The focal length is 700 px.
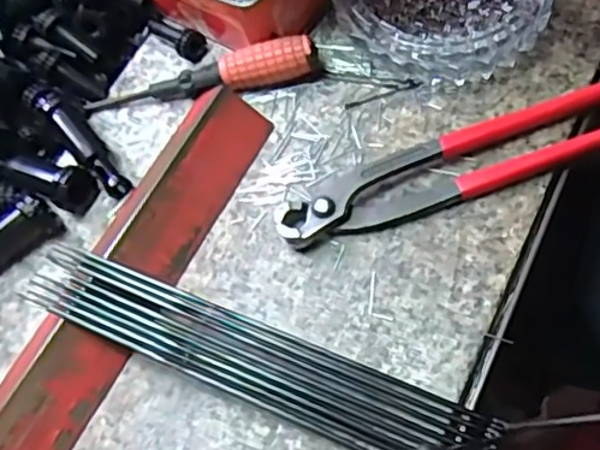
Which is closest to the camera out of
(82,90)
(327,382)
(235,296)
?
(327,382)

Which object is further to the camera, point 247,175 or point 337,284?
point 247,175

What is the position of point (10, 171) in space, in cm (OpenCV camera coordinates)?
(-15.4, -2.9, 41.6)

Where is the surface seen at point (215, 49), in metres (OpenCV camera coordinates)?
(-0.048, -0.105, 0.436)

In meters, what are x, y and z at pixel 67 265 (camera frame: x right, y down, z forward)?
(-0.107, 0.019, 0.355)

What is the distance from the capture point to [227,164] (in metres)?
0.390

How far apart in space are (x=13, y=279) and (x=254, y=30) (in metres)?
0.185

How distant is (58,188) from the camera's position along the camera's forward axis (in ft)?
1.285

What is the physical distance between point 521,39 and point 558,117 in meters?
0.049

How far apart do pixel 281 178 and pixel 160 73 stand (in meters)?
0.107

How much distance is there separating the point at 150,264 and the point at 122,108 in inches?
4.40

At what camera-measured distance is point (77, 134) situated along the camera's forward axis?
410 mm

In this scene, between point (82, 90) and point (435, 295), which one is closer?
point (435, 295)

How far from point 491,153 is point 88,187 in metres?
0.221

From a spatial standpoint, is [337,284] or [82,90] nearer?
[337,284]

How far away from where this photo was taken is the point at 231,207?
0.390m

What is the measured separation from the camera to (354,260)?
1.188ft

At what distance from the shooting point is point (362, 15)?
397mm

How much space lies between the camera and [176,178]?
376mm

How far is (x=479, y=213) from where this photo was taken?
35.8 centimetres

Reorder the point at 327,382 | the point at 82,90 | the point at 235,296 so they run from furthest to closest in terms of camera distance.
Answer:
the point at 82,90 → the point at 235,296 → the point at 327,382

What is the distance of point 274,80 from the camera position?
1.335ft

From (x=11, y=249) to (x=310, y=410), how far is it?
0.181 m
